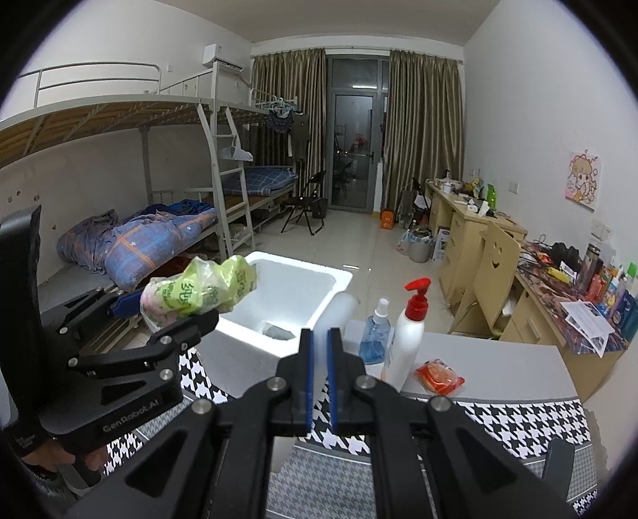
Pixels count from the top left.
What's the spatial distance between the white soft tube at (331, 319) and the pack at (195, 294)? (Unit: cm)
roughly 8.1 cm
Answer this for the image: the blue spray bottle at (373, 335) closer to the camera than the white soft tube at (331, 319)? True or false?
false
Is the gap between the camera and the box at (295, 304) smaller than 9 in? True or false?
false
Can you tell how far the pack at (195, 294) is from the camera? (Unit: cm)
roughly 13.1 cm
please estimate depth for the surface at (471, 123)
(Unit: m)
roughly 2.357 m
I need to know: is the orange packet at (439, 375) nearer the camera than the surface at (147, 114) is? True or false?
true
